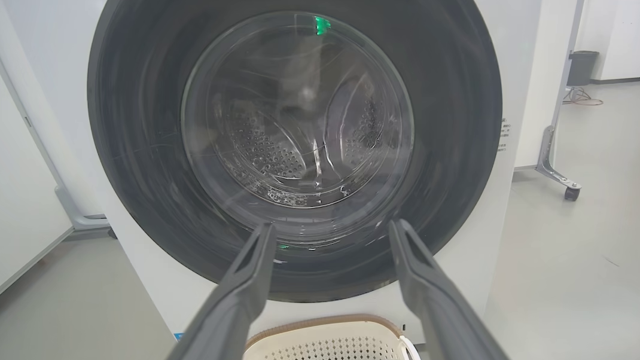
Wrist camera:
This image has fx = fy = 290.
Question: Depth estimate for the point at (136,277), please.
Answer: 918 millimetres.

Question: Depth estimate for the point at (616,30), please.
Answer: 2410 millimetres.

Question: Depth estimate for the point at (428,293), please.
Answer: 78 millimetres.

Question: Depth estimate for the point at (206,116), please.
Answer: 401 millimetres.

